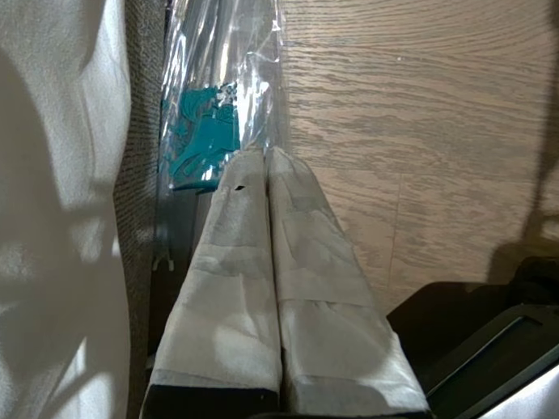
[request] From the camera, how far is the spot at pixel (286, 74)?
A) 55 cm
B) 28 cm
[reply] A
[request] Can you measure the spot at pixel (374, 239) to the spot at pixel (286, 74)?
A) 21 cm
B) 12 cm
[reply] A
[request] Quick one: depth of the spot at pixel (12, 78)?
A) 29 cm
B) 14 cm
C) 10 cm
D) 20 cm
[reply] B
[request] depth of the spot at pixel (90, 4)
A) 3 cm
B) 18 cm
C) 10 cm
D) 6 cm
[reply] B
[request] Compute the depth of the spot at pixel (67, 68) in camera coordinates.
A) 18 cm
B) 37 cm
C) 73 cm
[reply] A
[request] Tell me the distance from the camera to the spot at pixel (240, 103).
A) 48 cm
B) 102 cm
C) 453 cm
D) 215 cm
[reply] A
[request] Report the depth value at the spot at pixel (104, 138).
A) 20 cm
B) 35 cm
C) 11 cm
D) 62 cm
[reply] A
